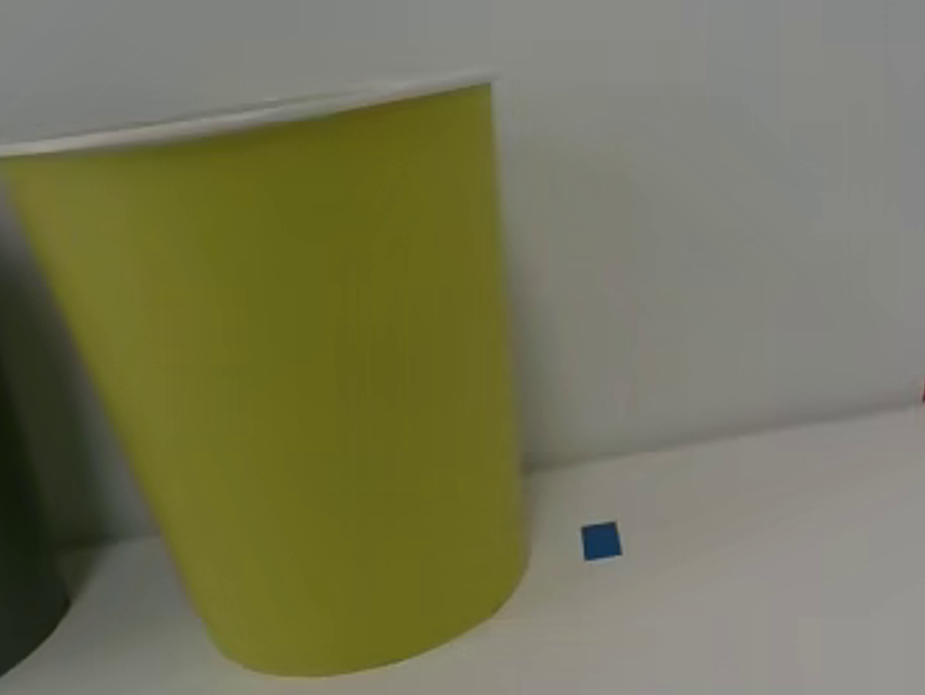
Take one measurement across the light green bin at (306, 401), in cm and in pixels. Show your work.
Real size ≈ 16.3 cm
Edge pixels: (111, 418), (510, 360)
Size in pixels = √((510 − 111)² + (418 − 360)²) = 403 px
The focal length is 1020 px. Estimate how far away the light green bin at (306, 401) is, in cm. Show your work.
Distance from the camera = focal length × real size ÷ size in pixels = 1020 × 16.3 ÷ 403 = 41.3 cm
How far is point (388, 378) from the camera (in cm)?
38.8
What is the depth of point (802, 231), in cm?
57.5
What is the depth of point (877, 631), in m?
0.415
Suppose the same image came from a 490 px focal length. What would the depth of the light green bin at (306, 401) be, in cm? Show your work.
Distance from the camera = focal length × real size ÷ size in pixels = 490 × 16.3 ÷ 403 = 19.8 cm
